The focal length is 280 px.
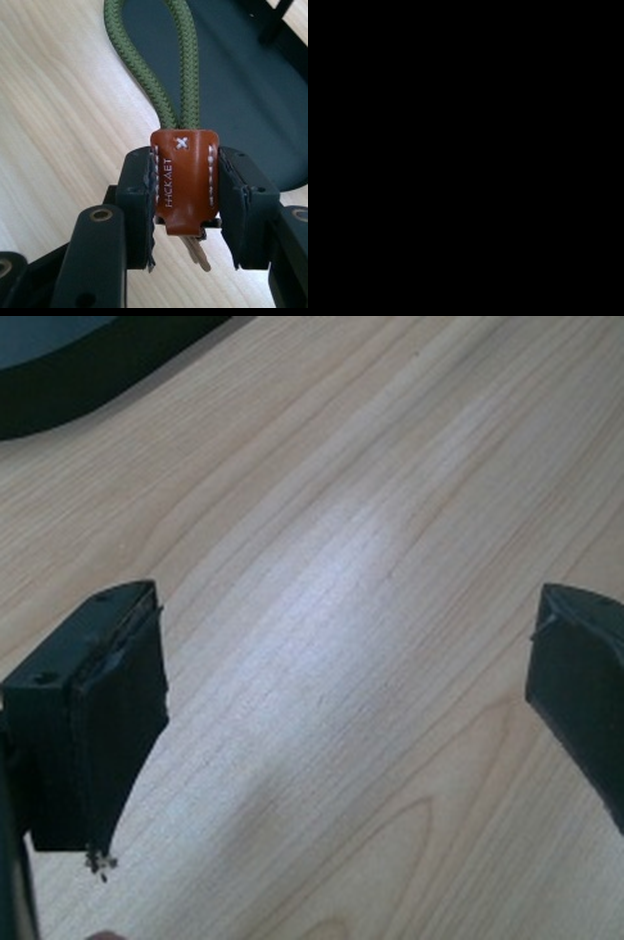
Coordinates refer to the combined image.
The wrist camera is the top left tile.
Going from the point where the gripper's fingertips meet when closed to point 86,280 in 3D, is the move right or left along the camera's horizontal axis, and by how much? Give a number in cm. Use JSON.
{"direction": "left", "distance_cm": 2.4}

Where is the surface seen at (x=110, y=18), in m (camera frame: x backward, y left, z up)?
(-0.092, 0.014, 0.044)

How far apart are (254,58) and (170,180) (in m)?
0.27

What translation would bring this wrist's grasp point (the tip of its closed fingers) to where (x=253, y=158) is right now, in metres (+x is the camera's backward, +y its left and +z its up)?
(-0.171, -0.090, 0.002)

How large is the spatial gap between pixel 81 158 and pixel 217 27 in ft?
0.69

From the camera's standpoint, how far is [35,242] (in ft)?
0.89

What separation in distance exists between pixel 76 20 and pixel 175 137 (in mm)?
286

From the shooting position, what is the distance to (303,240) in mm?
59

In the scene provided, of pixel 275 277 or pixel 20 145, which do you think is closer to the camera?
pixel 275 277

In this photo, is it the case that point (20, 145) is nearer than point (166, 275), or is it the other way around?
point (166, 275)

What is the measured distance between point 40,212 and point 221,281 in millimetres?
187

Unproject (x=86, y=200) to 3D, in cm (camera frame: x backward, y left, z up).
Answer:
(-27.8, 6.6, -4.6)

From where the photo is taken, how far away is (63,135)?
291 millimetres

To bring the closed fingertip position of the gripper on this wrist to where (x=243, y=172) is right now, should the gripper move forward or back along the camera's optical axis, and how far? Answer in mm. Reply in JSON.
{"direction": "back", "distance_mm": 30}

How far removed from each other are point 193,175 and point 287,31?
27.0 centimetres

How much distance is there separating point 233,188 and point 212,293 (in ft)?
0.72

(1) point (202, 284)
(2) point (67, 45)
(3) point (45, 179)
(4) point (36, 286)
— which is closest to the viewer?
(4) point (36, 286)

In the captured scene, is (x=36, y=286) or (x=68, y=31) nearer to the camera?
(x=36, y=286)

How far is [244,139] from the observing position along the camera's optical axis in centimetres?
28.7

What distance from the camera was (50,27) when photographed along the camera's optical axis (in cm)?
31.5

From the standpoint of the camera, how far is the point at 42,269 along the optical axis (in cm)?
6.4

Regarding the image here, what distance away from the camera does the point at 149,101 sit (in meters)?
0.30

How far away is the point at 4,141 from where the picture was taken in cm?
29.0

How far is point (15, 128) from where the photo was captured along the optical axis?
0.29 metres

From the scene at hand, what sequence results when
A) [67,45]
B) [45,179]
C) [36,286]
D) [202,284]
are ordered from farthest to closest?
[67,45] > [45,179] > [202,284] > [36,286]

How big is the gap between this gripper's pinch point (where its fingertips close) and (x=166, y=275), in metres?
0.19

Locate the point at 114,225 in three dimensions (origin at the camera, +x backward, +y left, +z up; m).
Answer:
(-0.066, 0.009, -0.017)
